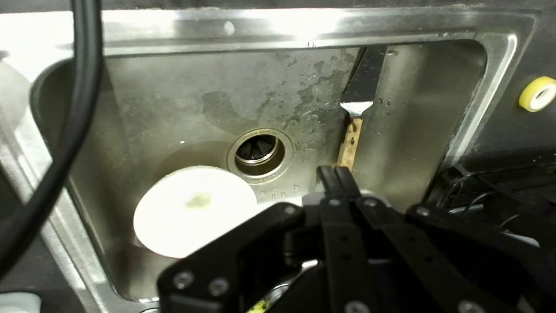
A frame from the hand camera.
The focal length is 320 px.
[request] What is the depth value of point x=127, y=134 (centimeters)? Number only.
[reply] 43
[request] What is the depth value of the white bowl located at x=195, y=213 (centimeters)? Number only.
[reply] 51
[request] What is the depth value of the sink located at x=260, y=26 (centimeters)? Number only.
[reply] 26
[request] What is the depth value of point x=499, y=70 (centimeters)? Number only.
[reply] 38
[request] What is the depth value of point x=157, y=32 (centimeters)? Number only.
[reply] 24
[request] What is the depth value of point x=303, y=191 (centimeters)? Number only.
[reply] 62
